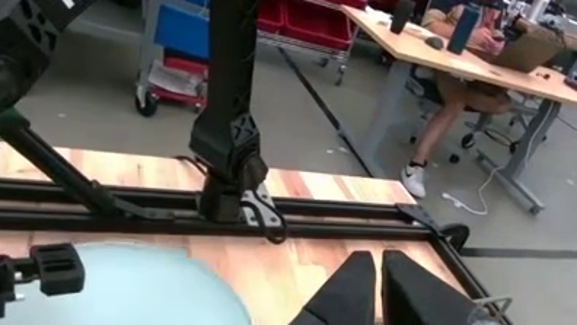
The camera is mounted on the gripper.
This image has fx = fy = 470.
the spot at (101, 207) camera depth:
0.58m
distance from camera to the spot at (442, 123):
2.70m
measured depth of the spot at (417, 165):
2.73m
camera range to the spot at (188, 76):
2.57m
